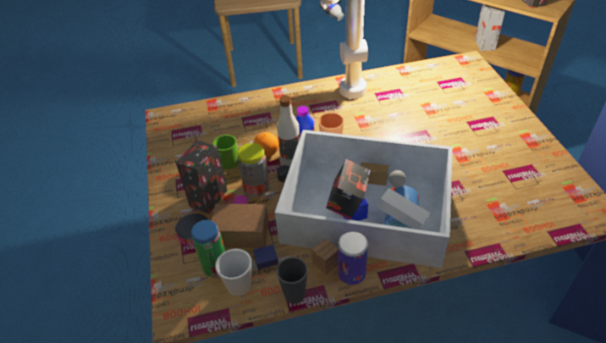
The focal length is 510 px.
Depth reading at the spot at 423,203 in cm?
134
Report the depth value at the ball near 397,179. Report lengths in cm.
126
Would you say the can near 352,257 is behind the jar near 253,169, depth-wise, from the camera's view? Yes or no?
No
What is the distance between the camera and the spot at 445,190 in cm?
126
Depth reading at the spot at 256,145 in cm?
133
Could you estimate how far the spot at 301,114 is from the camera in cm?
141
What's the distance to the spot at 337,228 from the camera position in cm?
118
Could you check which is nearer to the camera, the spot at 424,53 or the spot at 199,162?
spot at 199,162
